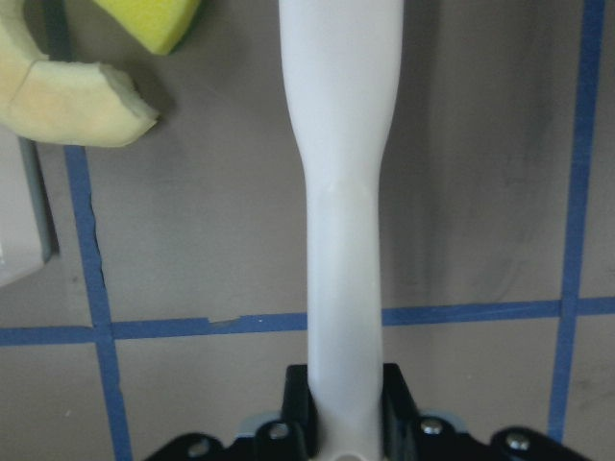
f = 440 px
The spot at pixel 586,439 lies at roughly 257 millimeters from the camera.
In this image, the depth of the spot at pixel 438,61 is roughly 205 millimeters.
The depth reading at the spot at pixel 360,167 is 131 millimeters.
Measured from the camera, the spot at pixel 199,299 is 228 millimeters away.
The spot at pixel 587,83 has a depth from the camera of 210 millimeters.
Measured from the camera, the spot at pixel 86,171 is 211 millimeters away.
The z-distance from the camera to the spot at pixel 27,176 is 210 millimeters.
